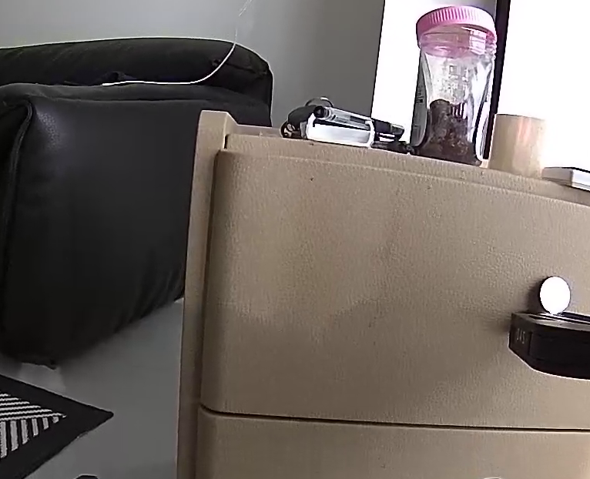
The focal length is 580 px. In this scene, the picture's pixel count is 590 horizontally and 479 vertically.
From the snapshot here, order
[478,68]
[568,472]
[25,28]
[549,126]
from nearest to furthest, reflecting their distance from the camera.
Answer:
[568,472] → [478,68] → [549,126] → [25,28]

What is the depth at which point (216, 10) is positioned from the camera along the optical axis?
6.116 feet

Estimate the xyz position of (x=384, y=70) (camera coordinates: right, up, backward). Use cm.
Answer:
(20.1, 38.9, -126.2)

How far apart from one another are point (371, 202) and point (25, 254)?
70.4 centimetres

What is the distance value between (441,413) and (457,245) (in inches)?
4.18

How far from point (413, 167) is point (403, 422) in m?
0.155

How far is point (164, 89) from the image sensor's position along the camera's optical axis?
118.6 cm

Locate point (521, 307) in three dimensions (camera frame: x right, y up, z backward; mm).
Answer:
(139, -38, -331)

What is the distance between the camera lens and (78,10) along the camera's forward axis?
2028 mm

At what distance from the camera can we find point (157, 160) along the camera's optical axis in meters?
1.073

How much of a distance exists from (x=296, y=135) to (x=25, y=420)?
0.657 m

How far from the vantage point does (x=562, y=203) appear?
0.323m

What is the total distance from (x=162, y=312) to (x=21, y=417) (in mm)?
535

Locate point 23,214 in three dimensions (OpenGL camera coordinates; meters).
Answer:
(-0.420, 0.052, -0.828)

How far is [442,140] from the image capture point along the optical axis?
0.400 m

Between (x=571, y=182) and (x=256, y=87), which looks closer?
(x=571, y=182)

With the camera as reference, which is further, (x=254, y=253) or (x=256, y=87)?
(x=256, y=87)

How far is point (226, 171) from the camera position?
1.017 feet

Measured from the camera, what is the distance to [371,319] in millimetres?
325

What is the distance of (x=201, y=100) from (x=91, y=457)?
83.0 centimetres

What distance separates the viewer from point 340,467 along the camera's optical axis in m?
0.342

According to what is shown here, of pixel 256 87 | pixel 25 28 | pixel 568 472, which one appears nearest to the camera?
pixel 568 472
